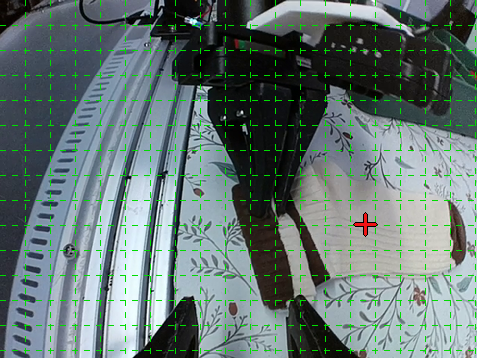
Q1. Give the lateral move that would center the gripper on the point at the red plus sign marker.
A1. right 9.6 centimeters

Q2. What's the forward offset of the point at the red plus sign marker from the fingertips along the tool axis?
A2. 8.3 centimeters

